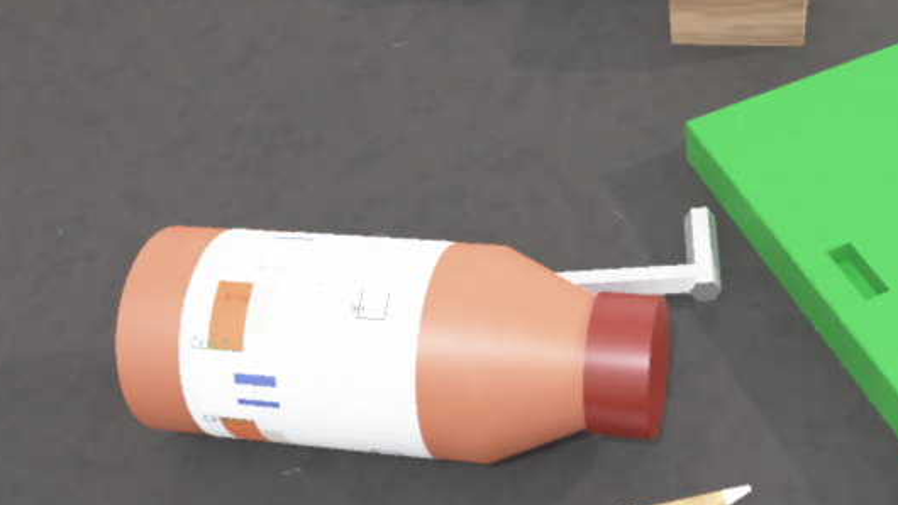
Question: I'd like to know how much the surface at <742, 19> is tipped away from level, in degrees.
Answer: 90

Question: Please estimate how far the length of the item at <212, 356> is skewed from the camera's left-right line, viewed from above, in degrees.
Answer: 14

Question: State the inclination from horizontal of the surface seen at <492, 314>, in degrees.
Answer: 30

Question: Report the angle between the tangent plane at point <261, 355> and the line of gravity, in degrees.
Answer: 42

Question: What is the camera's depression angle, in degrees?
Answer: 45

